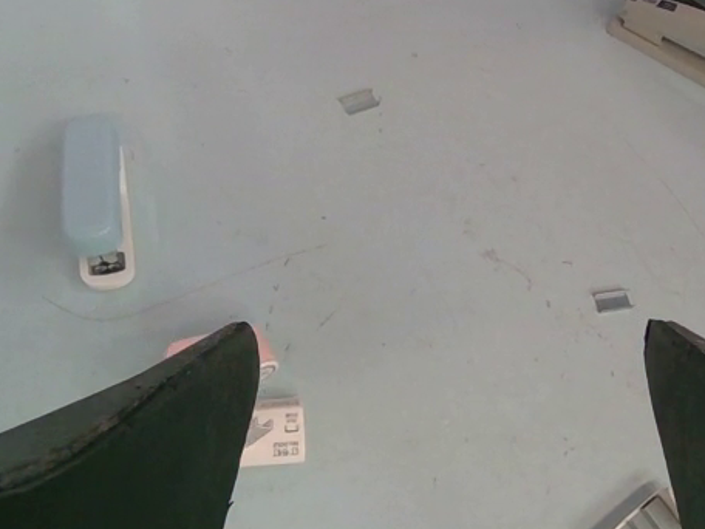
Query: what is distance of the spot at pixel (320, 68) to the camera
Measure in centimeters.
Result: 51.9 centimeters
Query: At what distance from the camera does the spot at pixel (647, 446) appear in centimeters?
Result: 39.9 centimeters
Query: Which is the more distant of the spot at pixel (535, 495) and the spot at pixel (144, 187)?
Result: the spot at pixel (144, 187)
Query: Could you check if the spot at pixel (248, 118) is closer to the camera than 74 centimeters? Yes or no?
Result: yes
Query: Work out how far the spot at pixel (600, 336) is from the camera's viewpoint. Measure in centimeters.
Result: 43.2 centimeters
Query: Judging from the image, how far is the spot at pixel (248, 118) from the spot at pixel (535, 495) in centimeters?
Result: 32.0 centimeters
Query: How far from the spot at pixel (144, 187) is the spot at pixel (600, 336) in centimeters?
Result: 31.8 centimeters
